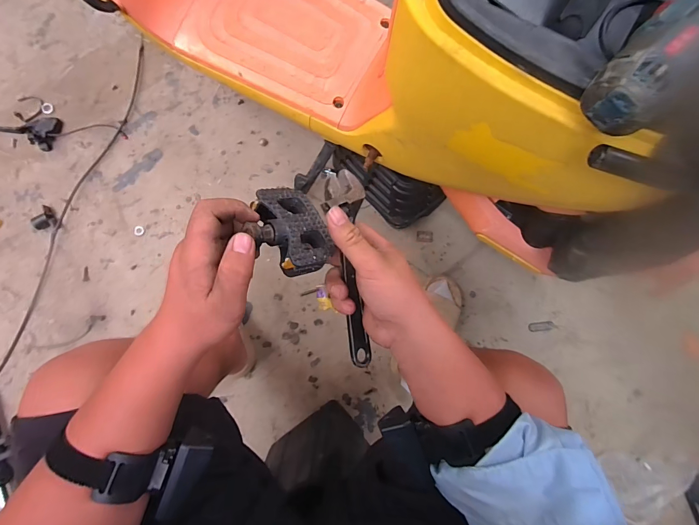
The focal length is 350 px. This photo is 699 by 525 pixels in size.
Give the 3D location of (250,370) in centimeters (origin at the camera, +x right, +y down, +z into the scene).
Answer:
(-25.0, 27.3, 88.3)

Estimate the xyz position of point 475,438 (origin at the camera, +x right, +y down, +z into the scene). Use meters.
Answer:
(0.109, 0.152, 0.302)

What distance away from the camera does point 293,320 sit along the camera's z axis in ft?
2.954

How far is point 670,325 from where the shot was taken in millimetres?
1057

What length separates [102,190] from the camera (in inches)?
34.99

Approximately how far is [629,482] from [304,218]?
135.2 centimetres

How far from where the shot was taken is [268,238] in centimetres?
29.9

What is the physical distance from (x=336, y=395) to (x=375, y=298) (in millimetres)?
684

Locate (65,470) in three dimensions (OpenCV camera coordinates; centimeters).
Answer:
(-22.1, 16.1, 27.1)

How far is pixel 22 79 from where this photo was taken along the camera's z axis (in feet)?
2.924

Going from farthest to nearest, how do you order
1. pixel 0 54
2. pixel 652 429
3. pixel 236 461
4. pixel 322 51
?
1. pixel 652 429
2. pixel 0 54
3. pixel 322 51
4. pixel 236 461

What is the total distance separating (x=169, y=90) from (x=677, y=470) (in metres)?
1.923

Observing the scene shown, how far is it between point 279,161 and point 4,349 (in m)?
0.792

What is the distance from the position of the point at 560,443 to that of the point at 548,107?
0.287 m

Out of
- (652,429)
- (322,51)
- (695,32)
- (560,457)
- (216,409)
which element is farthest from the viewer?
(652,429)

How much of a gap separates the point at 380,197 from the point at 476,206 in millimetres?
246

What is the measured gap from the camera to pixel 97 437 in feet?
0.903

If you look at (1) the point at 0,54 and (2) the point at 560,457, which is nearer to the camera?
(2) the point at 560,457

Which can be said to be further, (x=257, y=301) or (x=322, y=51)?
(x=257, y=301)

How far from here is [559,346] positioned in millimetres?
1047

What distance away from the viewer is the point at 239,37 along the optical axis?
638 mm

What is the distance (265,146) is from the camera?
93.9cm

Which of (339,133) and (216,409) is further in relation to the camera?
(339,133)
